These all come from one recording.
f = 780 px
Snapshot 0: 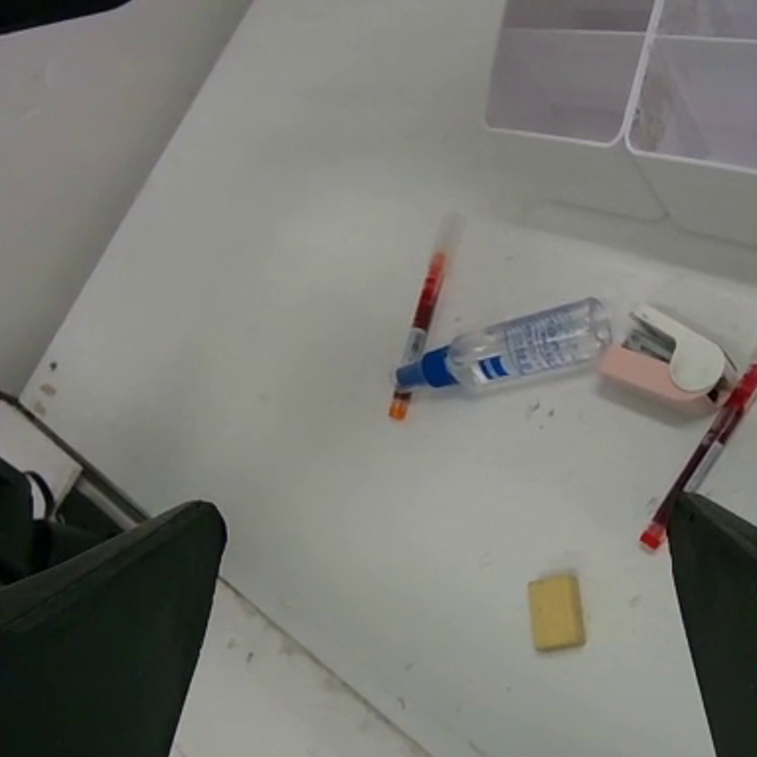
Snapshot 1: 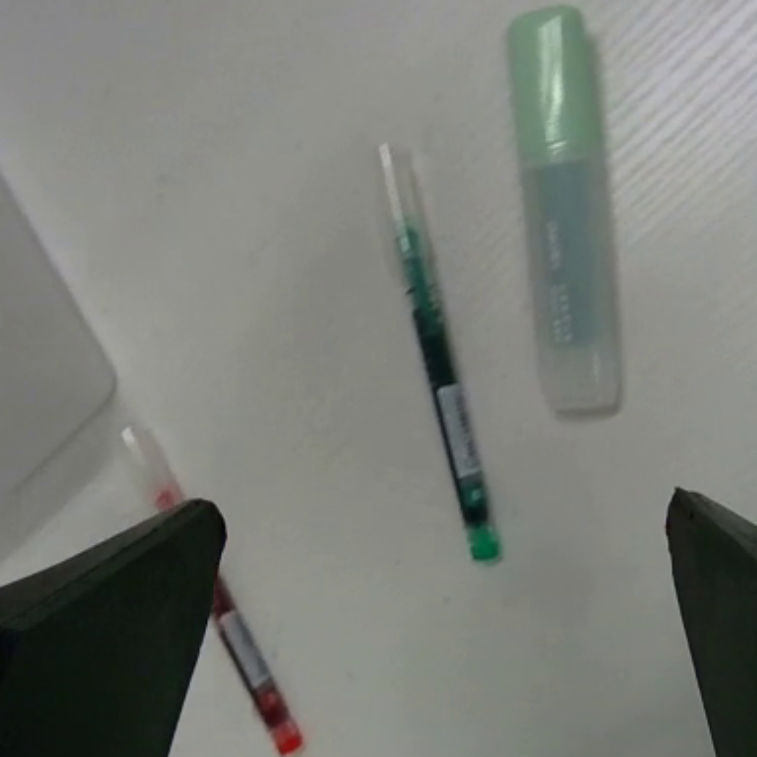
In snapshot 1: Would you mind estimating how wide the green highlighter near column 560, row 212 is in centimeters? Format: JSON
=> {"estimate_cm": 2.6}
